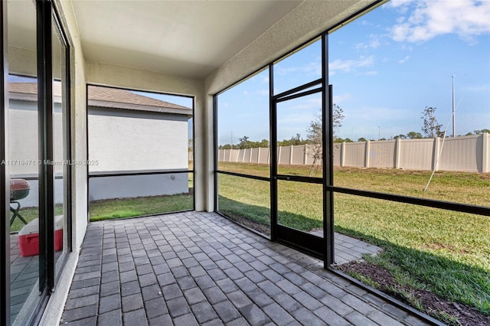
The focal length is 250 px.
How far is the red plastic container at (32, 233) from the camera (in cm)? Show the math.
Edge pixels: (18, 235), (63, 235)
Actual size ≈ 28.5 cm
Size in the image = 63 − 18 = 45 px
Distance from the camera = focal length × actual size ÷ size in the image = 250 × 28.5 ÷ 45 = 158.3 cm
